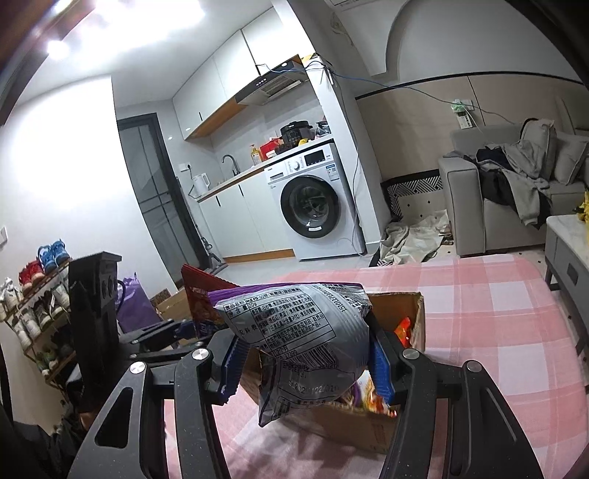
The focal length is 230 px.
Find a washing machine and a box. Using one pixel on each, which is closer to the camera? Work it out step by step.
Washing machine: at (309, 188), depth ≈ 189.0 cm
Box: at (352, 426), depth ≈ 15.4 cm
Depths: 15.4 < 189.0
Closer: box
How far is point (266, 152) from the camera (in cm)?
239.1
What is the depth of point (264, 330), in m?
0.089
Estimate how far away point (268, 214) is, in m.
2.313
